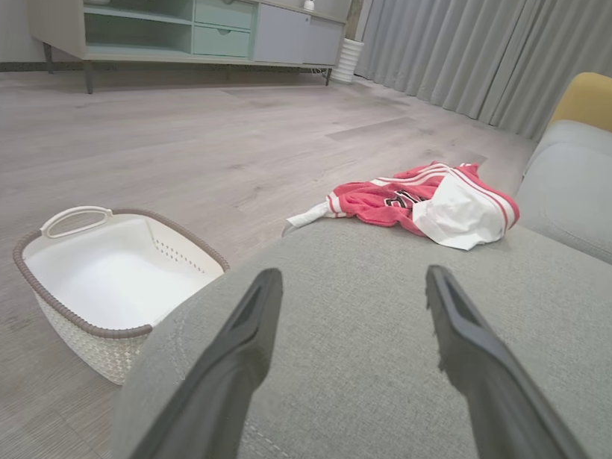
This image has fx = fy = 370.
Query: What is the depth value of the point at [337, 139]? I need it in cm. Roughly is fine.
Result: approximately 192 cm
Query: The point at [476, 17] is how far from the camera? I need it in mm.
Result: approximately 3317 mm
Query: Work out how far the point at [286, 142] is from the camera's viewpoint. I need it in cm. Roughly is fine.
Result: approximately 174 cm
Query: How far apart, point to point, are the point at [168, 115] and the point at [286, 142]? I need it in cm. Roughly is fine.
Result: approximately 53 cm
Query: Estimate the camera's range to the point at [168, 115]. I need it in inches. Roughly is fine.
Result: approximately 68 in
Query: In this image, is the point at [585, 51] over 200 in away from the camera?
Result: no
